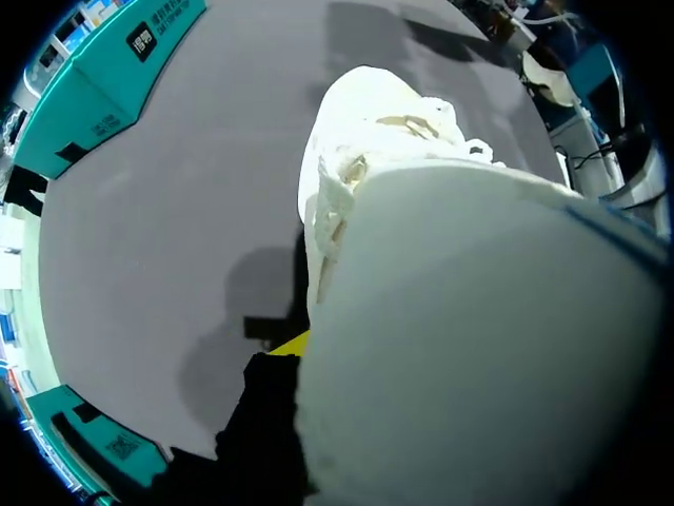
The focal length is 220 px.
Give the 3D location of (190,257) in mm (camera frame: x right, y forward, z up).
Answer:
(-111, 153, -4)

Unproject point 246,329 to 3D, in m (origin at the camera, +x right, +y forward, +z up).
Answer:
(-0.062, 0.152, -0.058)

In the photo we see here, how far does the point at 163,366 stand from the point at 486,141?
1.296ft

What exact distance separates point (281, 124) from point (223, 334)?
178mm

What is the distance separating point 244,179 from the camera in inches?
6.31

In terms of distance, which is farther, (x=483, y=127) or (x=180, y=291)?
(x=483, y=127)

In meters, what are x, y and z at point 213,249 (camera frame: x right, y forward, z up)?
(-0.089, 0.155, 0.002)

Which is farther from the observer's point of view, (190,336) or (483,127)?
(483,127)

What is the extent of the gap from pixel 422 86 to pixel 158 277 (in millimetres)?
322

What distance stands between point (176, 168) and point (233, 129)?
0.209 feet

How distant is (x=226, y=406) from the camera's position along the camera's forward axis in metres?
0.144

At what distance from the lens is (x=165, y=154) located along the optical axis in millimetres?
159

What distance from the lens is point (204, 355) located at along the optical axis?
14.8 cm

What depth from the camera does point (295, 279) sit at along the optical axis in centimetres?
15.7

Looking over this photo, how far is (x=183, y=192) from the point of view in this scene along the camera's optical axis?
0.515ft

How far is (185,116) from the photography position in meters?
0.163

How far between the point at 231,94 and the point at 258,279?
7.29 inches

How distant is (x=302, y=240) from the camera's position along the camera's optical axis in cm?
16.0

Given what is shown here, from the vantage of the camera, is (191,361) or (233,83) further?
(233,83)

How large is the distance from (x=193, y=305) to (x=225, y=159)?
0.122 m

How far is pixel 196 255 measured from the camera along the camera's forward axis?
15.4 cm
